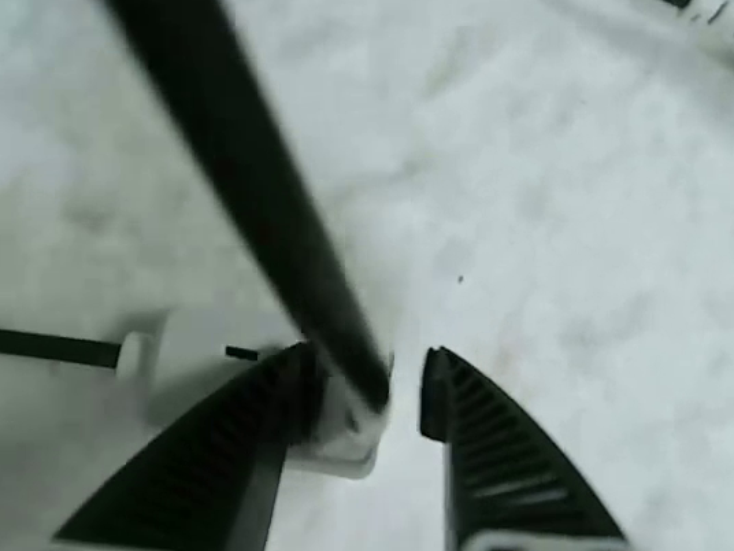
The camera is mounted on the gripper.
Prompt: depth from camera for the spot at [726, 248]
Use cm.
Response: From where the picture was taken, the spot at [726, 248] is about 16.2 centimetres away.

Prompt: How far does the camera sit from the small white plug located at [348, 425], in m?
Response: The distance from the camera to the small white plug located at [348, 425] is 0.124 metres.

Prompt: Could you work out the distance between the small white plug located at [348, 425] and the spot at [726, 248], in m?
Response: The 3D distance between the small white plug located at [348, 425] and the spot at [726, 248] comes to 0.108 metres.

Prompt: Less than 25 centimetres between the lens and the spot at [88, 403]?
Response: Yes.

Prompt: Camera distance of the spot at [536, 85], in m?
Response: The spot at [536, 85] has a depth from the camera of 0.161 metres.

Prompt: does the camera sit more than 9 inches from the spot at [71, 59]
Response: No.

